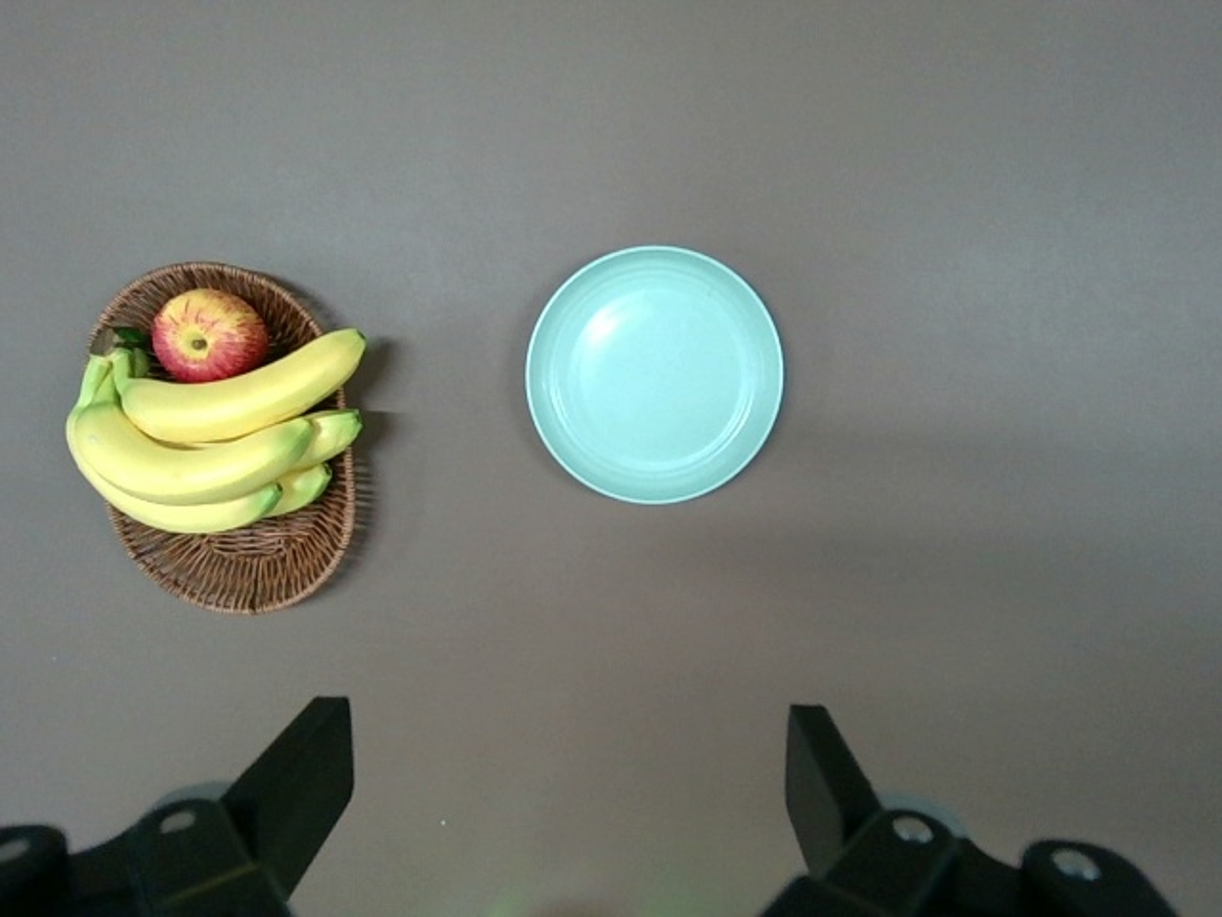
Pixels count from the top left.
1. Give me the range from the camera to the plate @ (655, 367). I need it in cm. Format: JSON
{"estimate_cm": 59.0}
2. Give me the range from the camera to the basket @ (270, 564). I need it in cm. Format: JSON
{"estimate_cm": 61.9}
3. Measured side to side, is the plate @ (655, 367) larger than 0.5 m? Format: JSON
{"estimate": false}
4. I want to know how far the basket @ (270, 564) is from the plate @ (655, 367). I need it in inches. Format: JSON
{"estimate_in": 14.2}
